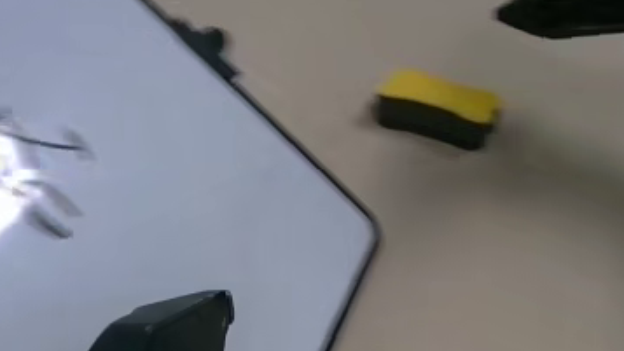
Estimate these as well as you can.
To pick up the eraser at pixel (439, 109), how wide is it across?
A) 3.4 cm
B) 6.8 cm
A
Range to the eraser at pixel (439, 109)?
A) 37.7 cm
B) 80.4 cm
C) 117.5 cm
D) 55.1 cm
A
